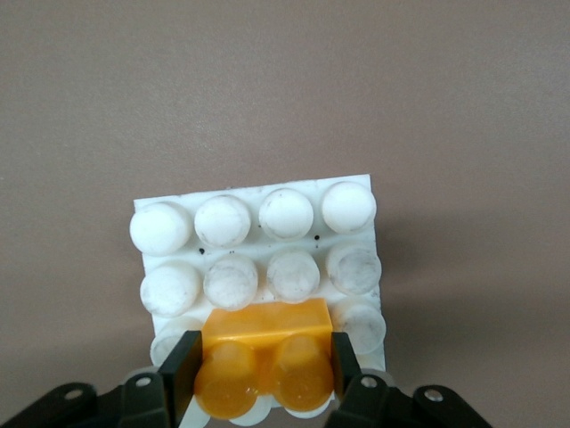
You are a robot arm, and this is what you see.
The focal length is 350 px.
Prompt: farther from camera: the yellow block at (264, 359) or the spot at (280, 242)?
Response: spot at (280, 242)

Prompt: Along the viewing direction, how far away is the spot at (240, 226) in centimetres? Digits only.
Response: 17.4

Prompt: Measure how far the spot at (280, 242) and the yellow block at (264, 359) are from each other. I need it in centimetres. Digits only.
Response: 5.9

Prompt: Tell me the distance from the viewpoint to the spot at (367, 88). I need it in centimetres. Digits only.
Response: 18.7

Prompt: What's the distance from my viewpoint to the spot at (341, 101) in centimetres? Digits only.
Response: 18.8

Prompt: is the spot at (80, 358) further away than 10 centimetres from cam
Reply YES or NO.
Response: YES

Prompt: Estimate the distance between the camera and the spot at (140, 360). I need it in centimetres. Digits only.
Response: 19.9

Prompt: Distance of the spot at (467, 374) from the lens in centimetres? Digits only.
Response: 20.8

